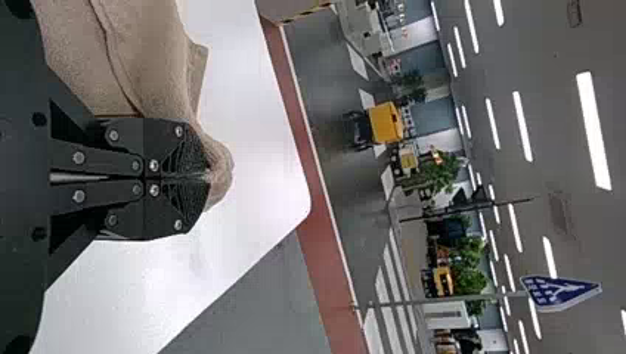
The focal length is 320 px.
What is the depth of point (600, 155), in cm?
323.4
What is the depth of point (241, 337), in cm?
159.3
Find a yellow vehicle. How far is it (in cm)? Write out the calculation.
Position in the image: (377, 121)
Edge pixels: (352, 132), (402, 119)
Apparent size = sqrt((402 - 352)^2 + (132 - 119)^2) = 52 px
True size: about 76.0 cm
Distance from the camera = focal length * true size / apparent size = 320 * 76.0 / 52 = 467.7 cm
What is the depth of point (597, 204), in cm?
359.5
